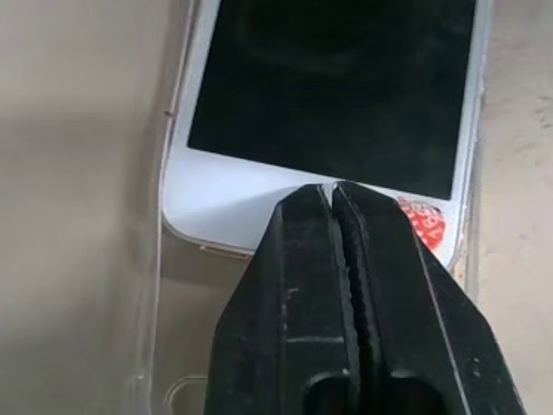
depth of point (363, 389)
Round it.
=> 6 cm
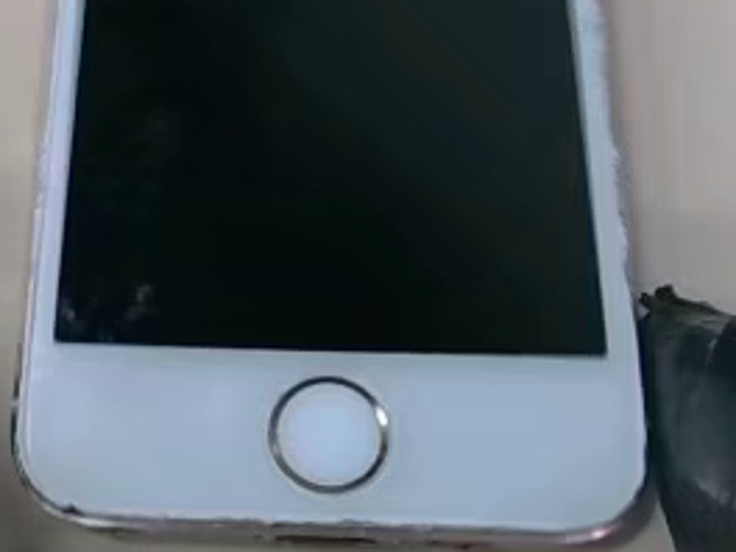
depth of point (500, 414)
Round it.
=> 10 cm
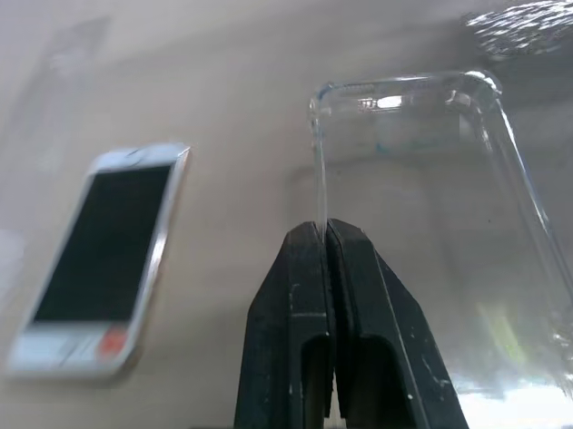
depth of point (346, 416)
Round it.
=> 7 cm
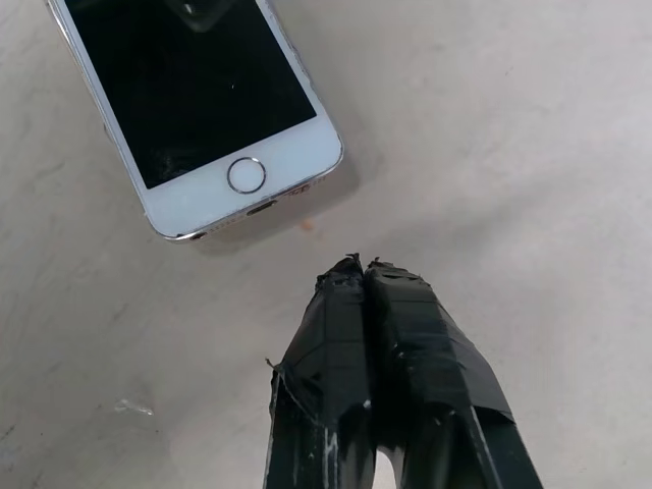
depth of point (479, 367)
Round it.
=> 6 cm
